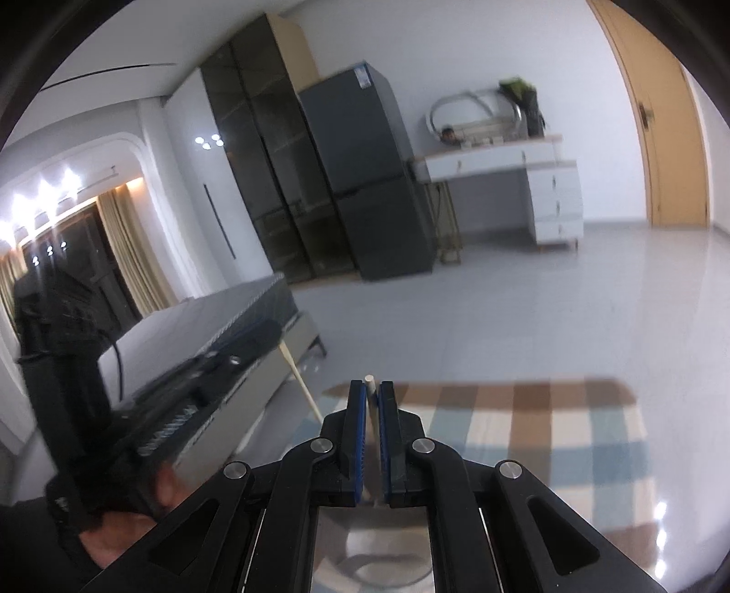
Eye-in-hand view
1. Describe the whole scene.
This is a bright room with a shiny pale floor, a bed, a dark fridge beside tall cabinets, a white dressing table and a wooden door. In front are black gripper jaws, a pale bowl-like object and a checked mat. At the left, a hand holds another black device, and there are thin pale sticks near the grippers.
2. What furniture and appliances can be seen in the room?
Bed, fridge, cabinets, dressing table with mirror
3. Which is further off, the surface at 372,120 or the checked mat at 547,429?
The surface at 372,120
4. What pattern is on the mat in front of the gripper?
Checks in brown, cream and blue-grey
